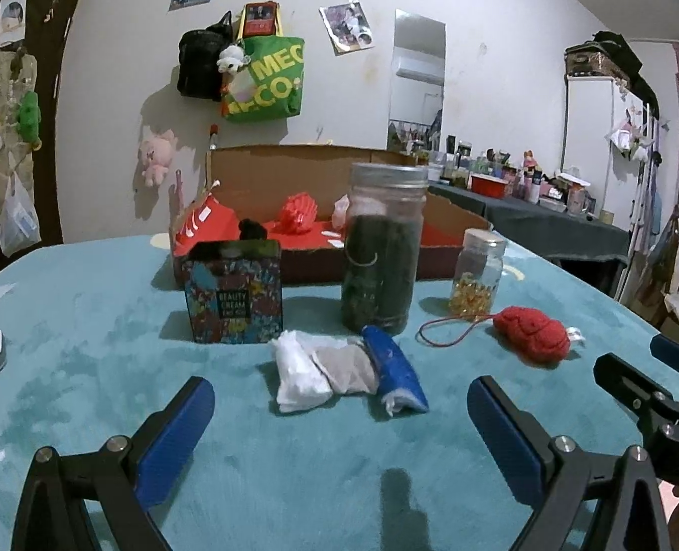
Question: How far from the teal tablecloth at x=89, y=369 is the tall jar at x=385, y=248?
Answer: 0.226 m

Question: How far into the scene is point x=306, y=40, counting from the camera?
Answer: 1.102 m

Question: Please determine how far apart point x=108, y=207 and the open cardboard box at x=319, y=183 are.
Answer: 1.304 m

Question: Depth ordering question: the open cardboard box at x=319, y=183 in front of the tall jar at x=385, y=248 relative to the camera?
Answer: no

